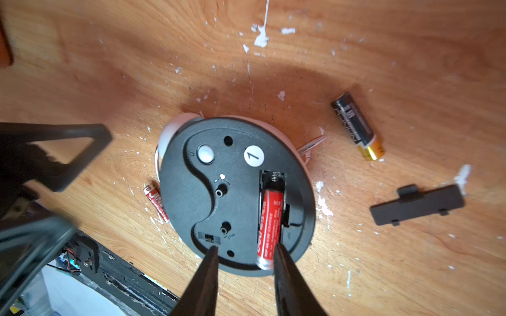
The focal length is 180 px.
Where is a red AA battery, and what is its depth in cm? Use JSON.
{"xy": [273, 204], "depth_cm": 11.4}
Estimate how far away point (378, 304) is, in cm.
16.9
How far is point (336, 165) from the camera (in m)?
0.15
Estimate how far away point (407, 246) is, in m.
0.15
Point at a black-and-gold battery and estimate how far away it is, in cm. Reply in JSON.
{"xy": [345, 107], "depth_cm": 12.2}
